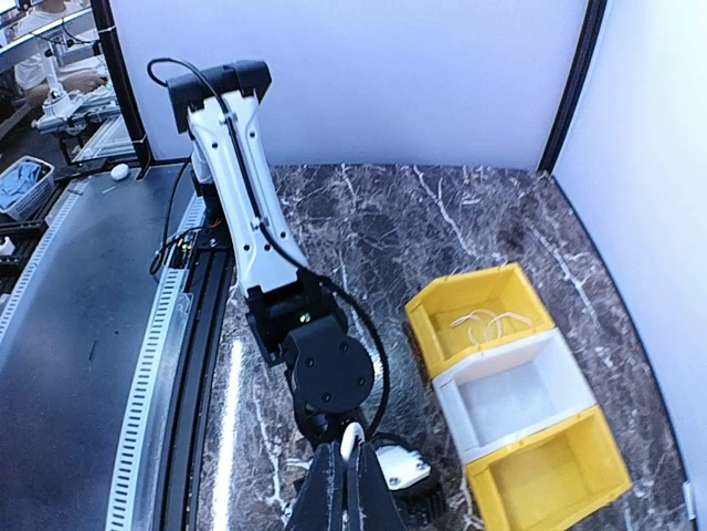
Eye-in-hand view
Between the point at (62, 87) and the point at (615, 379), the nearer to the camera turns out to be the point at (615, 379).
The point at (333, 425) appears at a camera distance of 298mm.
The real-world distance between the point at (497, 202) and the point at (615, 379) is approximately 430mm.
